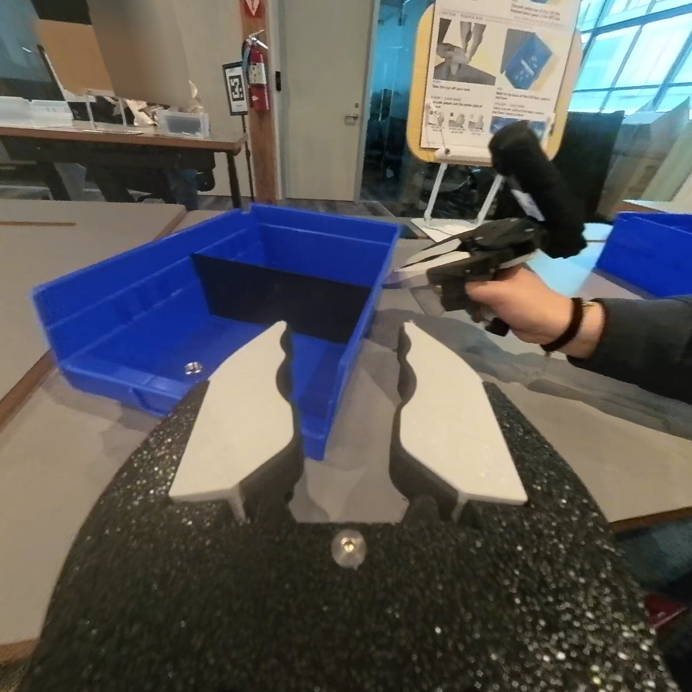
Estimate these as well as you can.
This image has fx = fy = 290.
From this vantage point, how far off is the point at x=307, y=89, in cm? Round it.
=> 314 cm
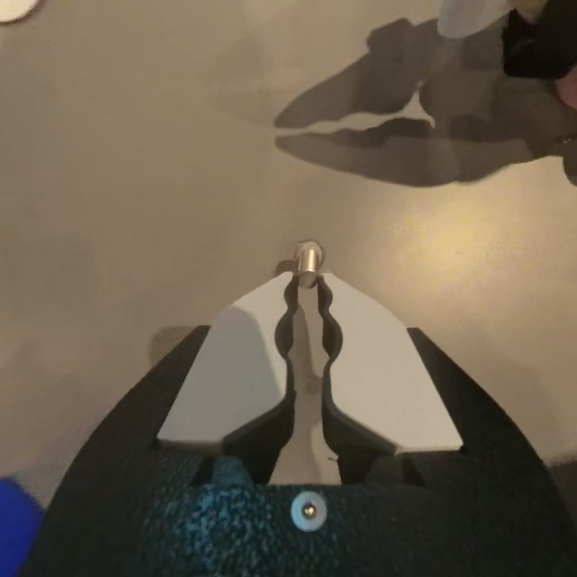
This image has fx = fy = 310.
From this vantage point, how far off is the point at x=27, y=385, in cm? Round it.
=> 22 cm
